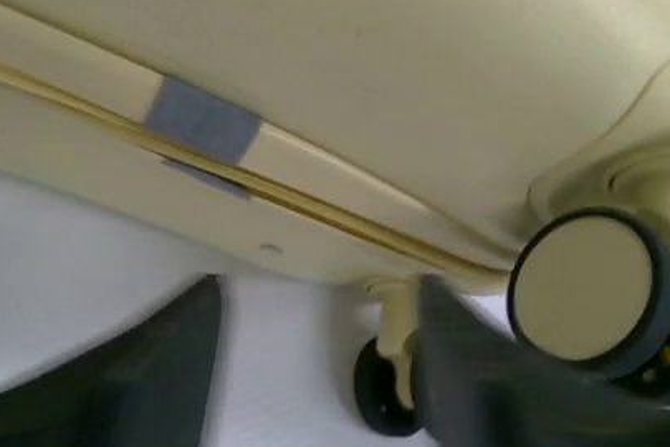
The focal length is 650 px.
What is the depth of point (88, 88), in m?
0.190
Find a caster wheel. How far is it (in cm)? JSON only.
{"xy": [384, 416], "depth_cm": 33.0}
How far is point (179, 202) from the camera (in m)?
0.250
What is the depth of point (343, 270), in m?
0.295
